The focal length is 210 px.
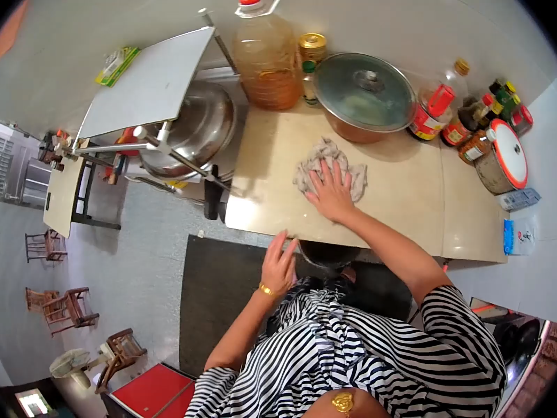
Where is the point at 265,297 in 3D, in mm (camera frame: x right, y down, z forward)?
(-28, 190, 431)

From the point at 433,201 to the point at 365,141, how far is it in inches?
9.69

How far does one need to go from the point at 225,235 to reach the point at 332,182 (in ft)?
3.12

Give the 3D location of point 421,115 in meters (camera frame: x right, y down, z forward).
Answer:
(0.363, -0.235, 0.413)

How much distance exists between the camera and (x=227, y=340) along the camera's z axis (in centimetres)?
35.7

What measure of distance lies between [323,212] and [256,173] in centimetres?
20.6

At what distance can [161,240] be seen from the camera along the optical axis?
1.36 meters

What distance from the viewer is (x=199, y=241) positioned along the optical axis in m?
1.33

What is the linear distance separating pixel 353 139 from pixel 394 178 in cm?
14.3

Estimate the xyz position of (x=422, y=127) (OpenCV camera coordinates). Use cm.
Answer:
(38.3, -21.5, 44.1)

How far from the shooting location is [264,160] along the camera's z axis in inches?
21.92

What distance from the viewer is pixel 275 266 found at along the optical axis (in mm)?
436

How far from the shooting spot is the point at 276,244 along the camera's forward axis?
45.7cm

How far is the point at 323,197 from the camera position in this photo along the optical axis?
0.49 meters

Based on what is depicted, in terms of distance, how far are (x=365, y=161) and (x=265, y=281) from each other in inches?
15.16

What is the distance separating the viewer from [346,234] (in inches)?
19.27

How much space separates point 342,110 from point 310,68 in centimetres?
15.4

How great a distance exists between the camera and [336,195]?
0.48 m
